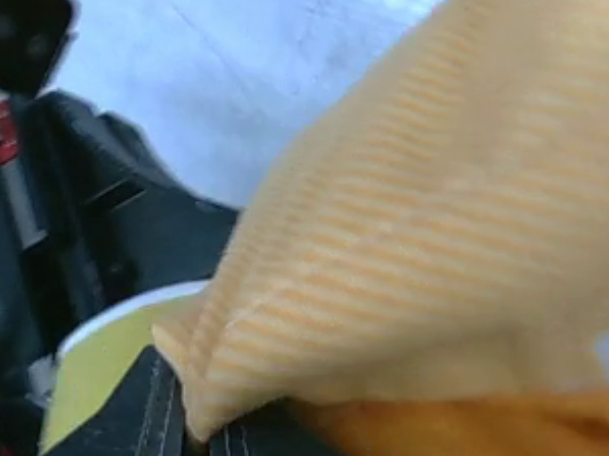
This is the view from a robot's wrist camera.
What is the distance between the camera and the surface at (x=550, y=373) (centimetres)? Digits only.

15.9

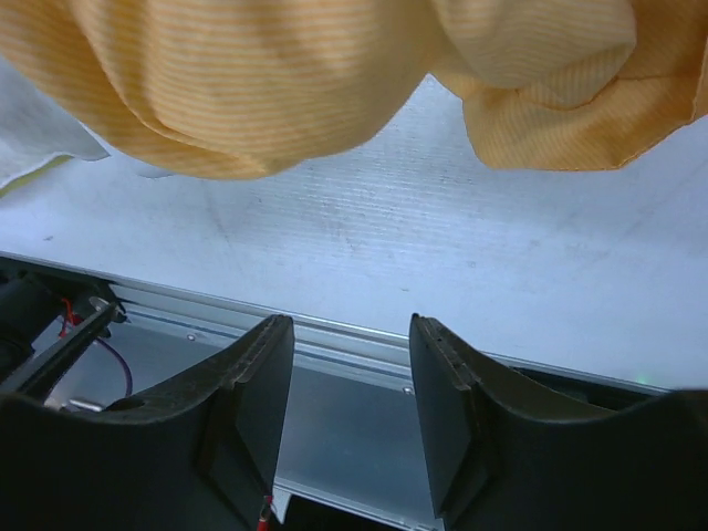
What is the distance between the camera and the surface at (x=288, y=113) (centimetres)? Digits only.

11.3

